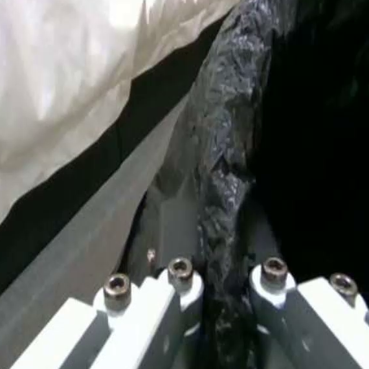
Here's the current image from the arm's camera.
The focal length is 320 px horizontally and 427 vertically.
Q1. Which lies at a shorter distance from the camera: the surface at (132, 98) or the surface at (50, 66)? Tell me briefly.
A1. Should be the surface at (50, 66).

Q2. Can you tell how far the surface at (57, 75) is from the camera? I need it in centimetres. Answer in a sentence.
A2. I'd estimate 33.0 centimeters.

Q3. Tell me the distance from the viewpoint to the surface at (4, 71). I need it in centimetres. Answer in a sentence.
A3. The surface at (4, 71) sits about 28.0 centimeters away.

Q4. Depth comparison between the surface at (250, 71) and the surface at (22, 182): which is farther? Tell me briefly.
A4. Farther: the surface at (22, 182)

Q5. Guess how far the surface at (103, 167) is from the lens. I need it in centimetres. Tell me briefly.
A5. Around 52.7 centimeters.

